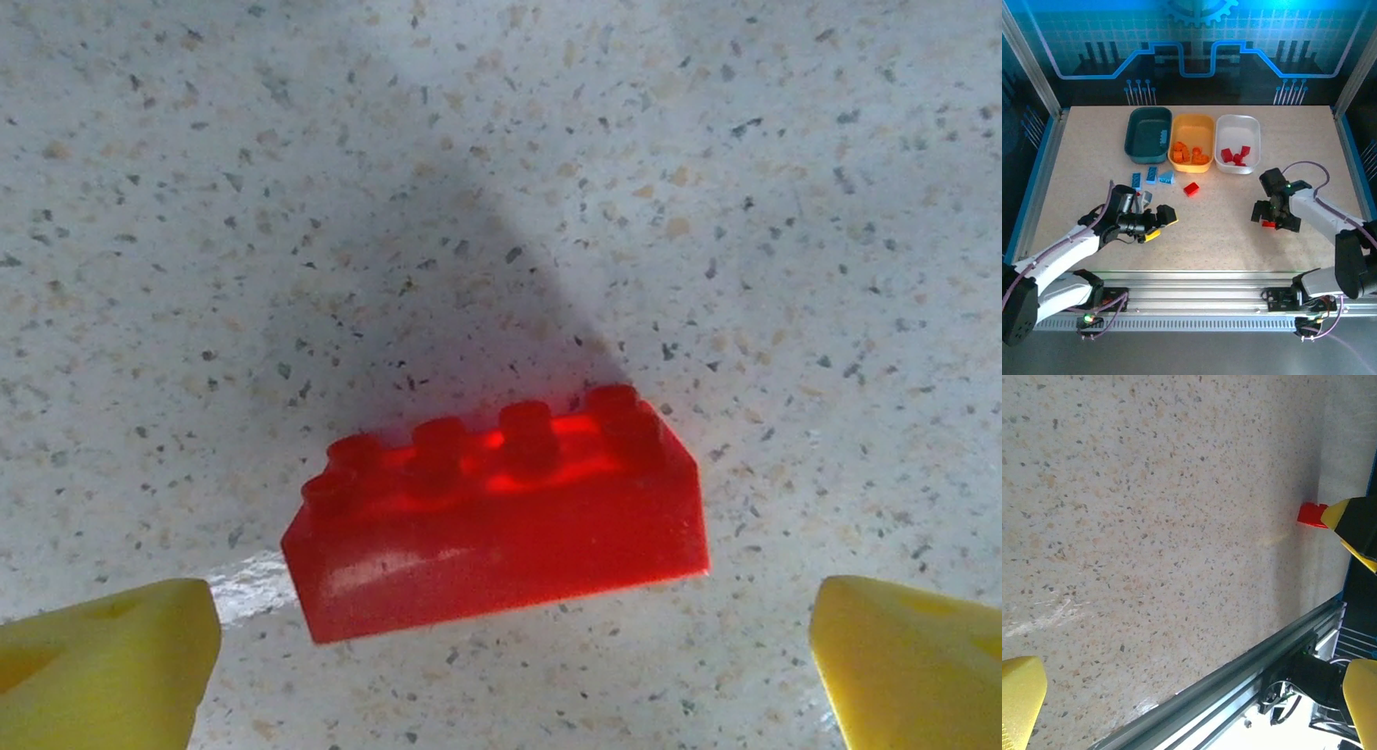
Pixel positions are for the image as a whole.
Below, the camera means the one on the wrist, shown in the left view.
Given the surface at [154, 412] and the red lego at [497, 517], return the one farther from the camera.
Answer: surface at [154, 412]
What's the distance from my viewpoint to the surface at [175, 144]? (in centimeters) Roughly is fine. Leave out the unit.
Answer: 10
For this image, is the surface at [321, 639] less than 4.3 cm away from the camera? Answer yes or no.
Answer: no
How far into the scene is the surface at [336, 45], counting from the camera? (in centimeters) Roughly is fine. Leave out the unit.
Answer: 10
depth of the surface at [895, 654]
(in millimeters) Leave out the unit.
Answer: 75
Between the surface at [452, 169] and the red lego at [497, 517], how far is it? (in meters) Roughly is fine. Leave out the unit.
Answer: 0.06
